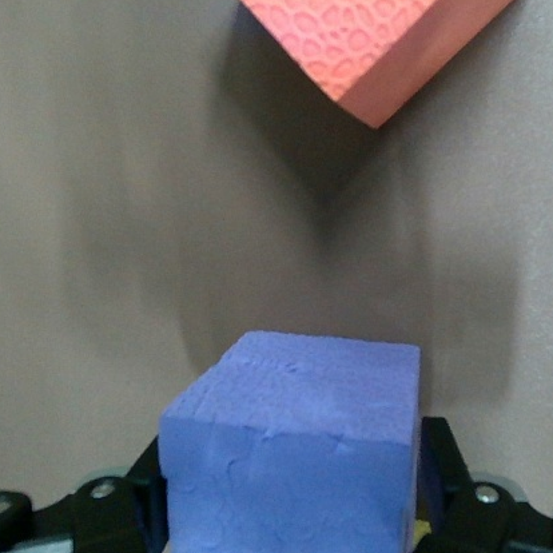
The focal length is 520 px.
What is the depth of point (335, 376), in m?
0.141
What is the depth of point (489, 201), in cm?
15.1
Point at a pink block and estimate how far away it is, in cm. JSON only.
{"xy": [372, 11], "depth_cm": 9.1}
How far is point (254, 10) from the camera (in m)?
0.095
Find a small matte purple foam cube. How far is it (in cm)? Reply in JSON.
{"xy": [289, 449], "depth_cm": 11.4}
